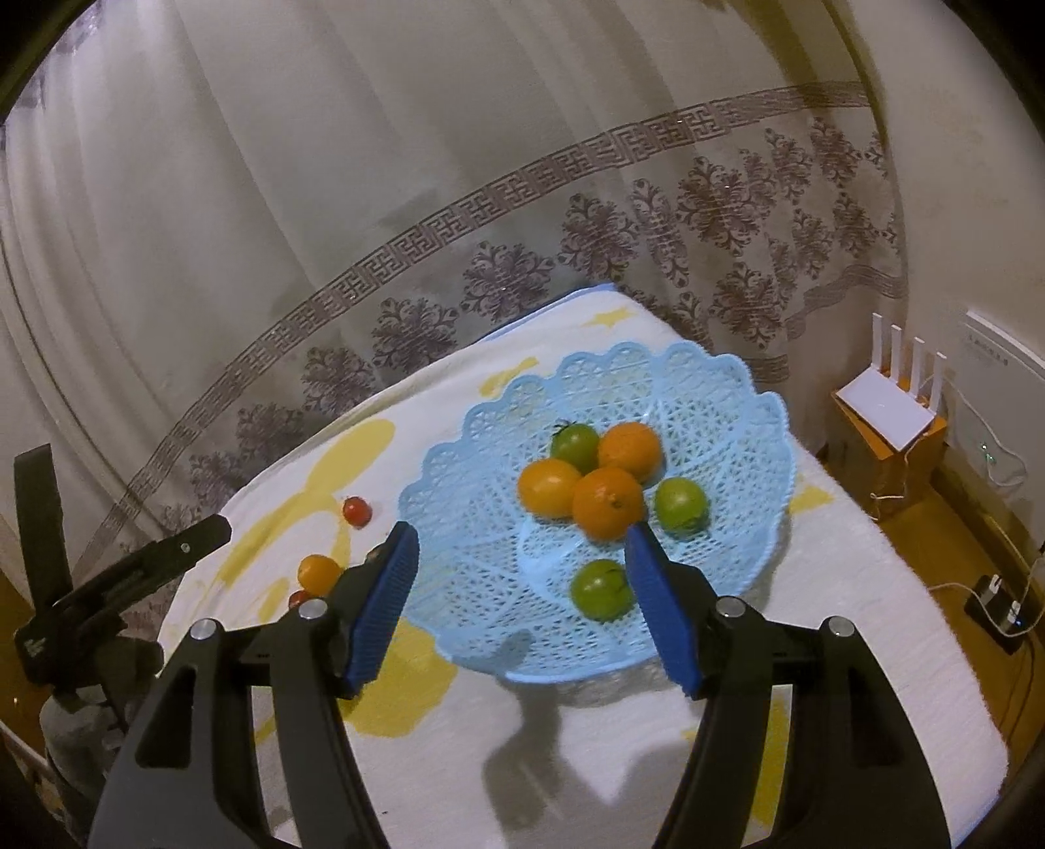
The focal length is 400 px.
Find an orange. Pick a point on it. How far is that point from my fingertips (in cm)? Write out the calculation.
Where the fingertips would meet: at (522, 538), depth ~ 12.9 cm
Orange: at (607, 496), depth ~ 19.4 cm
Forward = object depth - fingertip depth = 19.4 - 12.9 = 6.5 cm
Right of the fingertips ~ 4.3 cm
Down from the fingertips ~ -0.2 cm
Total distance = sqrt(forward**2 + right**2 + down**2) = sqrt(6.5**2 + 4.3**2 + (-0.2)**2) = 7.8 cm
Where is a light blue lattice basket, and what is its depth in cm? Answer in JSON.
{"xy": [491, 591], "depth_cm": 20.8}
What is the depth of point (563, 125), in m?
0.431
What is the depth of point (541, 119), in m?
0.423
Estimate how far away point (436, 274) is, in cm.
53.6
